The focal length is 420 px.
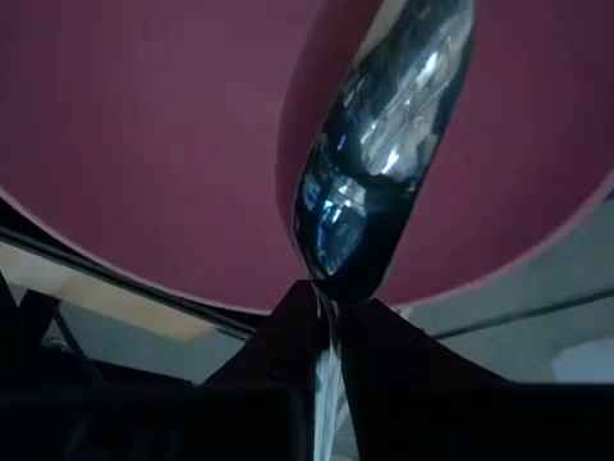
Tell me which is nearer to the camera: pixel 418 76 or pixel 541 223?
pixel 418 76

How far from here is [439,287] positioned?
0.120 metres

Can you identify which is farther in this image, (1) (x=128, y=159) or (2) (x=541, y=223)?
(1) (x=128, y=159)

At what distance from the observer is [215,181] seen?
14.7cm

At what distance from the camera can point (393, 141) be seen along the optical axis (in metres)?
0.075

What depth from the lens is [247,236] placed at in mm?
147

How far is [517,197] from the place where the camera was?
0.346ft

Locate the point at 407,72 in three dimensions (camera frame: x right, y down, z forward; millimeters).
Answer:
(17, -27, 71)

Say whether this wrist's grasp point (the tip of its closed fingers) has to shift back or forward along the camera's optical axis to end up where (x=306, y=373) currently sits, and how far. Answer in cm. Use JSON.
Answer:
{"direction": "back", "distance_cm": 4.6}

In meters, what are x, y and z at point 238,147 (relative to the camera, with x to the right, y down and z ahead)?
(-0.025, -0.030, 0.148)

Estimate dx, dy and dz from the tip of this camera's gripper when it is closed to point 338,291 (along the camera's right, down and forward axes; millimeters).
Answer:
(1, -7, -19)

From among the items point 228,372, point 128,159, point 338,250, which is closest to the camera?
point 228,372

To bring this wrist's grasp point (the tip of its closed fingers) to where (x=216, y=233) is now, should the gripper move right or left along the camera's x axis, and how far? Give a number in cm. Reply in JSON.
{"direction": "left", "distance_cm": 3.8}

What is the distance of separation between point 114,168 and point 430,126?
101 millimetres

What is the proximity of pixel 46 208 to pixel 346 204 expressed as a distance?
8.9 centimetres

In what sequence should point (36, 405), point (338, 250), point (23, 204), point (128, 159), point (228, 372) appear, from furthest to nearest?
point (128, 159), point (23, 204), point (338, 250), point (228, 372), point (36, 405)

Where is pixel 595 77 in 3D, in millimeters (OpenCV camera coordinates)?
(57, -30, 84)

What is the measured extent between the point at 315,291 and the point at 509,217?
0.053m

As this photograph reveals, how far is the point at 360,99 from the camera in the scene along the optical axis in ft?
0.237

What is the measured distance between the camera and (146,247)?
13.9 cm

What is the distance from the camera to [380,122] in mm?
74

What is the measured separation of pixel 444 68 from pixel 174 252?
107mm

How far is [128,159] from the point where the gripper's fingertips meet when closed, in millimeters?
81

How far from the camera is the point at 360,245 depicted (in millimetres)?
84

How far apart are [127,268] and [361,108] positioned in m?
0.100

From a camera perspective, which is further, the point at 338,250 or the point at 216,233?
the point at 216,233

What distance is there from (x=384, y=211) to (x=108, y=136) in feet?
0.308
